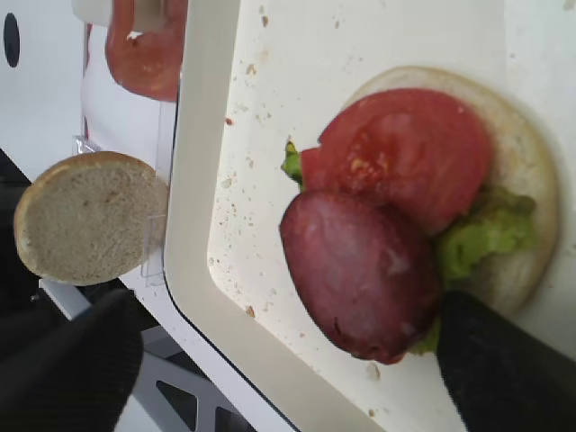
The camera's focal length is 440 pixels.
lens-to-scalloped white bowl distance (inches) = not in this picture
distance the point at x=428, y=111 to the tomato slice seen at x=405, y=152 (inches) = 0.5
dist the point at x=155, y=304 to the point at x=103, y=41 (inches) = 7.7
more distant of the point at x=400, y=232 / the point at x=365, y=405 = point at x=365, y=405
pixel of the meat patty = x=360, y=275
